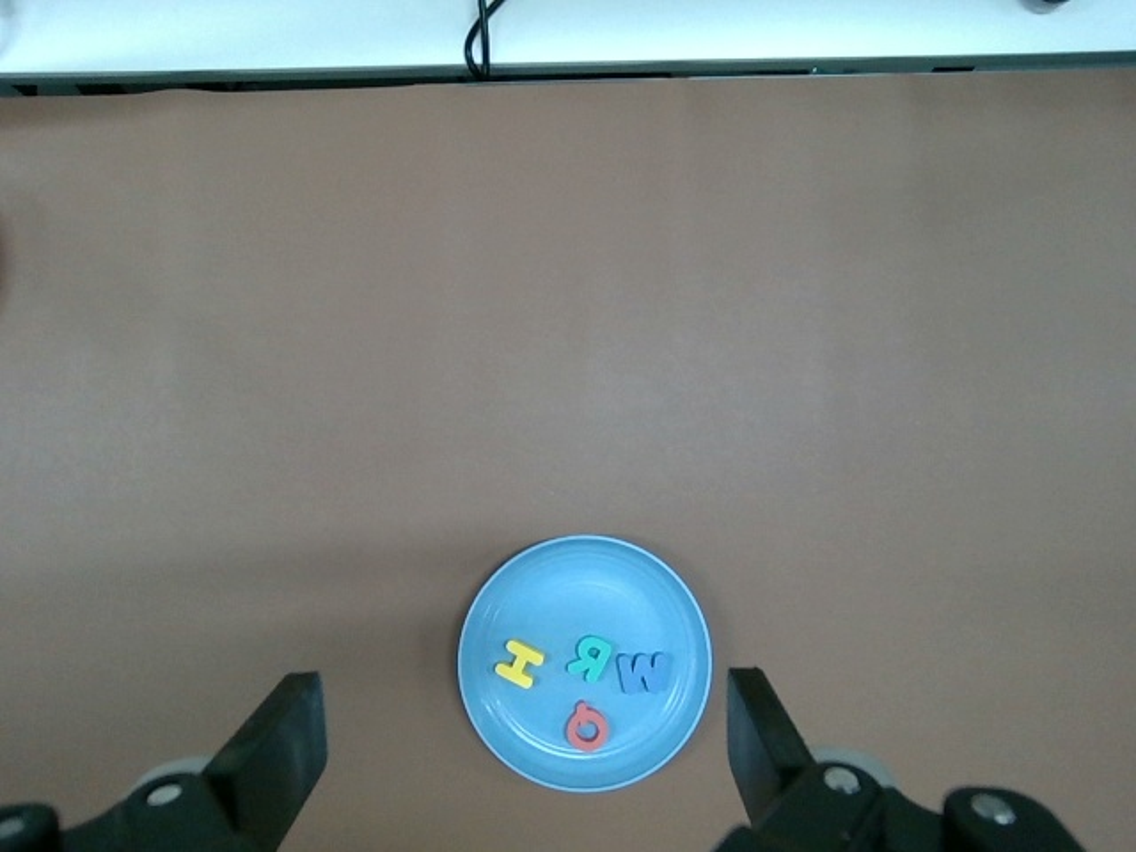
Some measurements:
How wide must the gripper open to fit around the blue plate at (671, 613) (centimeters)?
20.0 centimeters
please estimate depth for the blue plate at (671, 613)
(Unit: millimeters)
551 millimeters
